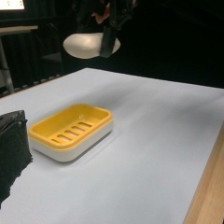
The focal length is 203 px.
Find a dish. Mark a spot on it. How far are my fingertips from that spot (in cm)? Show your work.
Where the fingertips would meet: pixel (125, 125), depth ≈ 11.4 cm
Dish: pixel (71, 129), depth ≈ 37.1 cm
Ahead = object depth - fingertip depth = 37.1 - 11.4 = 25.7 cm
Right of the fingertips ≈ -7.7 cm
Down from the fingertips ≈ 2.4 cm
Total distance = √(ahead² + right² + down²) = √(25.7² + (-7.7)² + 2.4²) = 26.9 cm
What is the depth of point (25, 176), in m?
0.279
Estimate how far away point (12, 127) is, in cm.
8.1
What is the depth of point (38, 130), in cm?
33.3
